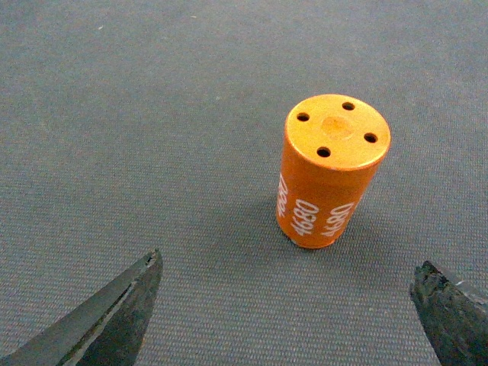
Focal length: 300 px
The orange cap at (336, 144), length end to end in inches? Round it.
Answer: 3
How far is the orange cap at (336, 144) from where the picture was taken in inches? Round it.
Answer: 5
Exceeds 1 inch in width: the orange cap at (336, 144)?
Answer: yes
